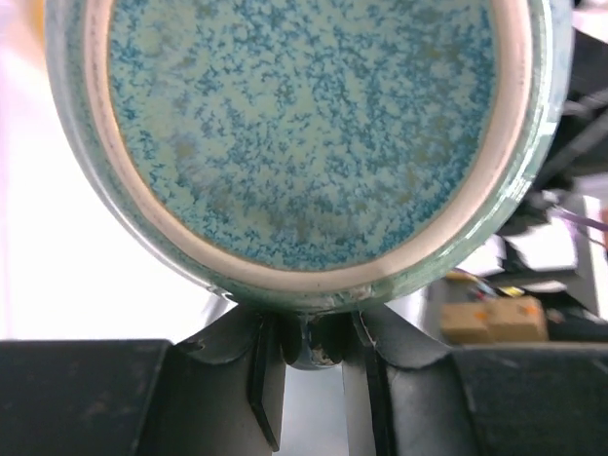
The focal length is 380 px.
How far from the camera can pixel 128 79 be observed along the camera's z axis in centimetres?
7.3

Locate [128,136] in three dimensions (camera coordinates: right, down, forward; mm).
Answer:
(-35, -18, 76)

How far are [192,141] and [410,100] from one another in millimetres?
44

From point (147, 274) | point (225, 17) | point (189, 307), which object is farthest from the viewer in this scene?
point (189, 307)

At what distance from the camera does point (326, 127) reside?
75mm

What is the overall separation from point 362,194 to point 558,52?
0.155 ft

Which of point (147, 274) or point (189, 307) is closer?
point (147, 274)

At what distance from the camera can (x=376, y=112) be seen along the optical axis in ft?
0.245

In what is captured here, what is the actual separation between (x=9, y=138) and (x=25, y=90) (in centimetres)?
4.3

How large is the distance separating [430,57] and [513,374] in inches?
2.42

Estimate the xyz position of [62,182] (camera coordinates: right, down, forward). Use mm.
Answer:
(-200, -38, 316)

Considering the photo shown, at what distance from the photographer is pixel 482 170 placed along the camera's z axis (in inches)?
3.02

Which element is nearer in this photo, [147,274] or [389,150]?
[389,150]

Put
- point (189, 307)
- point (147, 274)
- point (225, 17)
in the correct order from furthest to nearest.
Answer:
point (189, 307) > point (147, 274) > point (225, 17)

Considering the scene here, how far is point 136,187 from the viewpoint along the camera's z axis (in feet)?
0.254

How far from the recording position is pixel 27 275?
0.951 feet

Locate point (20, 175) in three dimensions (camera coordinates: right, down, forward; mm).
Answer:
(-217, -40, 293)

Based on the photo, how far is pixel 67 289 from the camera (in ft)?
1.020

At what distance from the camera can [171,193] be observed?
7.9cm

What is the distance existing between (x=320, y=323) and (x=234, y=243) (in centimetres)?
2.8

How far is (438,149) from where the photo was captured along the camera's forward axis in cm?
7.7

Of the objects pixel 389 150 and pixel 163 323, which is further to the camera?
pixel 163 323
